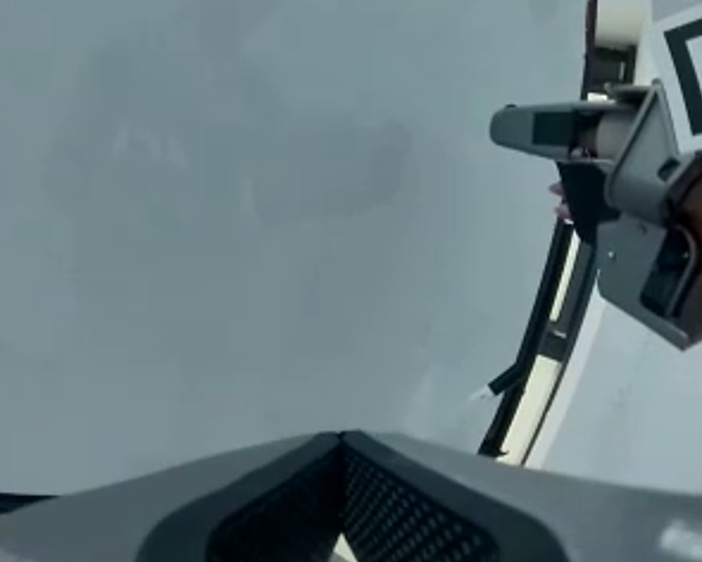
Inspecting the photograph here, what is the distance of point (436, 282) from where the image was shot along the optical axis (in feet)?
1.126

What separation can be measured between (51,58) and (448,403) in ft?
1.564

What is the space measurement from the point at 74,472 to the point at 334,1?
38.7 cm

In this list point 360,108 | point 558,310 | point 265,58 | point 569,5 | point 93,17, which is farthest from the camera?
point 558,310

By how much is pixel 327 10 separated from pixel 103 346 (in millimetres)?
269

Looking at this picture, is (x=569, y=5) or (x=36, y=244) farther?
(x=569, y=5)

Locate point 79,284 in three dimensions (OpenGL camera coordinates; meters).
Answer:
(-0.158, -0.005, -0.179)

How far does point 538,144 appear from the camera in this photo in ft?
0.649

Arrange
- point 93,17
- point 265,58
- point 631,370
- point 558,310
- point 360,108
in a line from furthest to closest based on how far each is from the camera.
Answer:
point 558,310
point 631,370
point 360,108
point 265,58
point 93,17

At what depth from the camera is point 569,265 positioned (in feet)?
3.251

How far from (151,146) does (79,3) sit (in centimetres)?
9.3

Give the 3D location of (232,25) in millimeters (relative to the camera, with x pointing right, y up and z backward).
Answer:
(-71, 155, -180)

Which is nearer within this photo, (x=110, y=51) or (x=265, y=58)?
(x=110, y=51)

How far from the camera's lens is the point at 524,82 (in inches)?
13.51

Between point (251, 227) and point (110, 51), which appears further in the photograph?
point (251, 227)

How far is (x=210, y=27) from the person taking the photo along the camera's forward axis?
0.570 feet

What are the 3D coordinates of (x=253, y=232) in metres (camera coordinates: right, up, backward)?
(-0.064, 0.032, -0.230)

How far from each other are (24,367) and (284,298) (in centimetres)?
17.9

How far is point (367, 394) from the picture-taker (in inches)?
13.20

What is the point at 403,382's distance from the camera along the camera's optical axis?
1.180 ft

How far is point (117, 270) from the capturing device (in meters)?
0.189

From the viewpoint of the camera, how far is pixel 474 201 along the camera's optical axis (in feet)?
1.127

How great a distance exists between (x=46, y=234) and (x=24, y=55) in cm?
10.0
